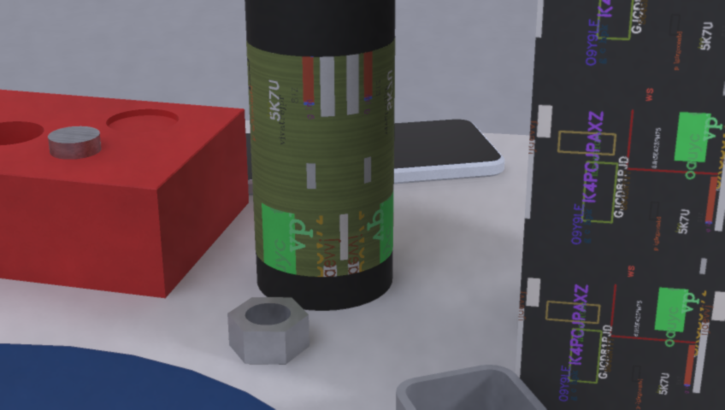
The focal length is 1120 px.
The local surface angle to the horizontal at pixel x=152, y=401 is 20 deg.
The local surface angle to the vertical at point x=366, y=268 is 2 deg.
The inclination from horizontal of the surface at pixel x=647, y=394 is 90 deg.
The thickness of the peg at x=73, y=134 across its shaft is 2.1 centimeters.
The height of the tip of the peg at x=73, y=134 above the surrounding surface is 0.7 centimeters.
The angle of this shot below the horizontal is 23 deg.
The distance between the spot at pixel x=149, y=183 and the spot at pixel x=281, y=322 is 8.0 centimeters.
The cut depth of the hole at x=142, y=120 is 0.3 centimeters.
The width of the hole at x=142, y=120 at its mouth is 3.2 centimeters.
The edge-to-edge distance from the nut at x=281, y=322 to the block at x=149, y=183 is 4.5 centimeters.
